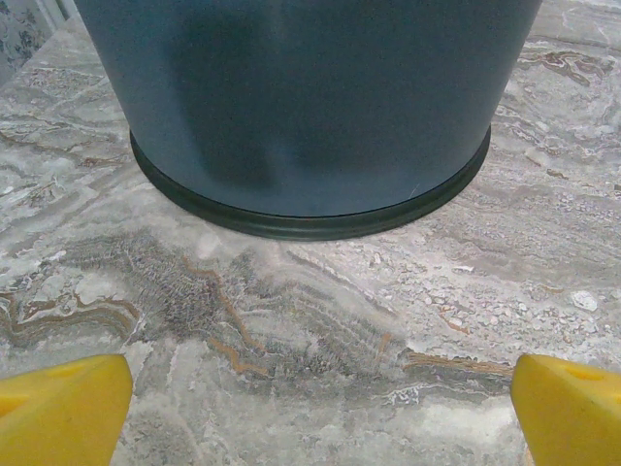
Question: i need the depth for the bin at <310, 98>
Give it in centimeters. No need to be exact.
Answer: Approximately 14 cm

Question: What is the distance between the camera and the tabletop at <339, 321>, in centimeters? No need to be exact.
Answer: Approximately 16 cm

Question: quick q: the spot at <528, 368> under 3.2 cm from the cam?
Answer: No

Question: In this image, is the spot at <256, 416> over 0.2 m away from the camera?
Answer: No

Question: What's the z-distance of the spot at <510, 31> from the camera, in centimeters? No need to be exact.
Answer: Approximately 15 cm

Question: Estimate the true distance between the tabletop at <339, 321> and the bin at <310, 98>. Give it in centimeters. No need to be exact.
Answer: Approximately 9 cm

